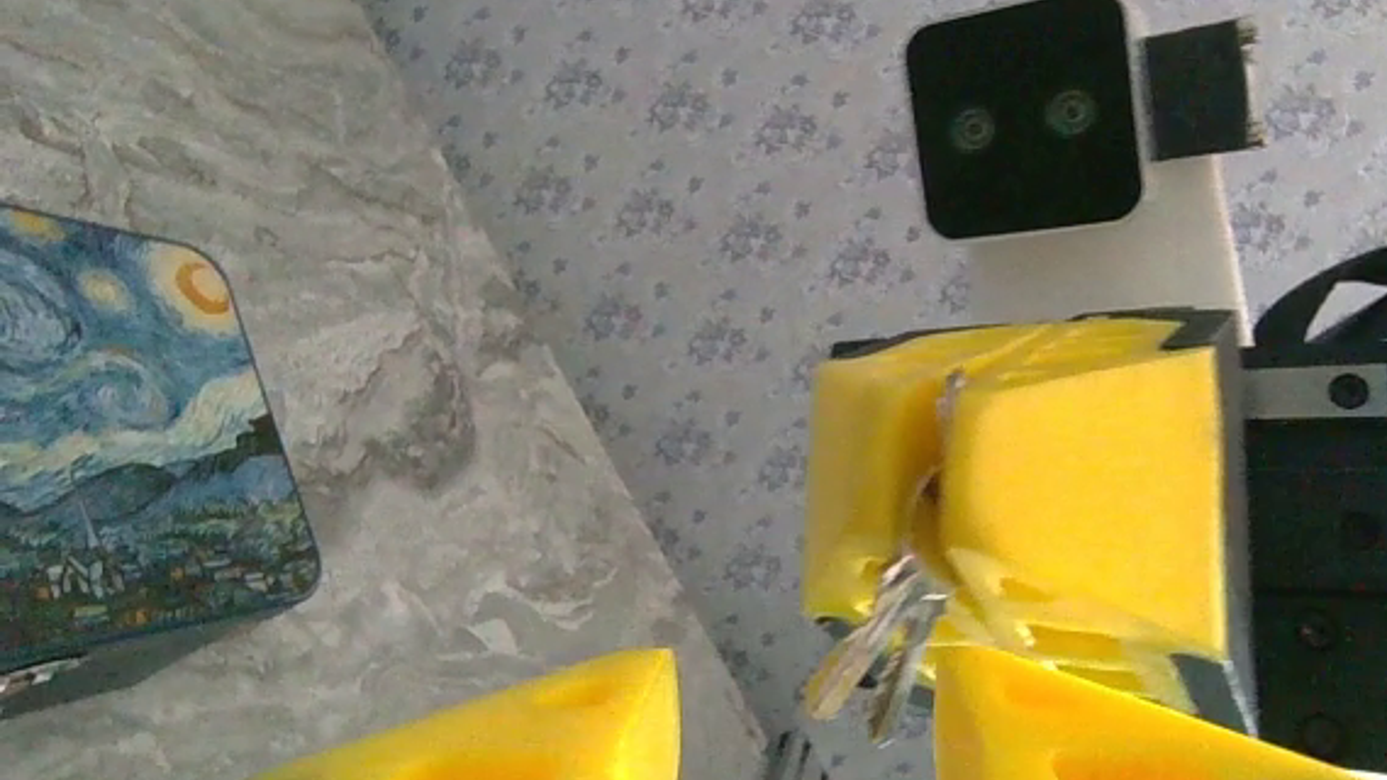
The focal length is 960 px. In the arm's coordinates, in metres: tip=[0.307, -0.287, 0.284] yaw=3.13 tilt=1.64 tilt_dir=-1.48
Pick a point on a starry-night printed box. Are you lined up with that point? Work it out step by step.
Starry-night printed box: pixel (154, 527)
Where the gripper would land if lowered straight down: (805, 700)
Gap right in the image ≈ -0.037 m
Gap up in the image ≈ 0.152 m
Image right, in the arm's axes = (cos(yaw), sin(yaw)) = (cos(3.13), sin(3.13)) = (-1.000, 0.012)
Image up, in the arm's axes = (-sin(yaw), cos(yaw)) = (-0.012, -1.000)
Move = gap right × image right + gap up × image up = -0.037 × (-1.000, 0.012) + 0.152 × (-0.012, -1.000) = (0.035, -0.152) m
Target = tip + move = (0.307, -0.287) + (0.035, -0.152) = (0.342, -0.439) m
Length of the move = √(0.035² + (-0.152)²) = 0.156 m
Lined up (within 0.02 m)? 0.156 ≥ 0.02, so no
